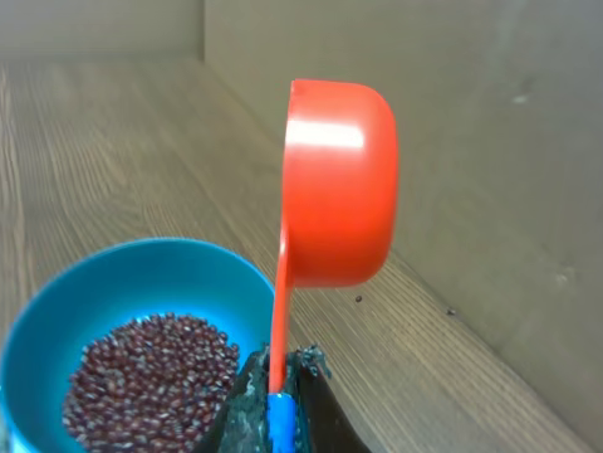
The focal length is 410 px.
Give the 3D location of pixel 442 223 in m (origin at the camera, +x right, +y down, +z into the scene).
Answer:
(0.145, -0.003, 0.421)

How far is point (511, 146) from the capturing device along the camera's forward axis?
0.34m

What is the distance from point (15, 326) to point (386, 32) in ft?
1.35

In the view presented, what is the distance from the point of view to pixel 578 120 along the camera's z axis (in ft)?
0.95

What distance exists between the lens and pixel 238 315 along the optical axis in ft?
1.06

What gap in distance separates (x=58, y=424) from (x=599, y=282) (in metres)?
0.38

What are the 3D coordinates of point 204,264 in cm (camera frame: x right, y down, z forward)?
(-7.7, 3.0, 31.9)

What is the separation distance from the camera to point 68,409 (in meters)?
0.26

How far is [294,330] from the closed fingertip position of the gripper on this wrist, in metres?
0.30

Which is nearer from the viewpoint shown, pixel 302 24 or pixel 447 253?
pixel 447 253

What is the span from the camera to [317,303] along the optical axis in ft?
1.38

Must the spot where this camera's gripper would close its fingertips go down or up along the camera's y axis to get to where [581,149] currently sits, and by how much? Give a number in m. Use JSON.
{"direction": "up", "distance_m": 0.089}

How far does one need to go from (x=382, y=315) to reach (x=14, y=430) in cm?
31.7

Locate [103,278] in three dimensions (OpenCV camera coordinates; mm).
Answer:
(-148, 39, 301)

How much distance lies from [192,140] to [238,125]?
0.10 m

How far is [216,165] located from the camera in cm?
59.8

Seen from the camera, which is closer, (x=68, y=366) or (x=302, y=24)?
(x=68, y=366)

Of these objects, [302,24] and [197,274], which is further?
[302,24]

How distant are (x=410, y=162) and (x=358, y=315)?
169 millimetres

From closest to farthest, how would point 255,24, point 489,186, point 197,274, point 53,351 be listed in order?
point 53,351 → point 197,274 → point 489,186 → point 255,24

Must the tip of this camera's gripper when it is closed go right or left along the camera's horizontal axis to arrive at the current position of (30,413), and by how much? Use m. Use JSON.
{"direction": "left", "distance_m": 0.152}

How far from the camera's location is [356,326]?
40.5 cm

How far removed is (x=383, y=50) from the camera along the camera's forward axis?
432mm

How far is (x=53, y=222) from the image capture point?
46.0 centimetres

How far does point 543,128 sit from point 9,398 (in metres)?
0.39

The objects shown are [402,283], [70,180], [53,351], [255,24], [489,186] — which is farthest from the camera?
[255,24]

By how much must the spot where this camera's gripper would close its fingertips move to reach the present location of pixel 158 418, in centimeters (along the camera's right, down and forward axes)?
(-9.1, 9.1, 16.8)
